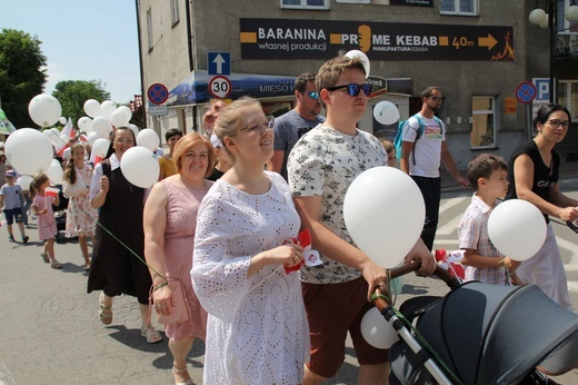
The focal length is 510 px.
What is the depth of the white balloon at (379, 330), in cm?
233.2
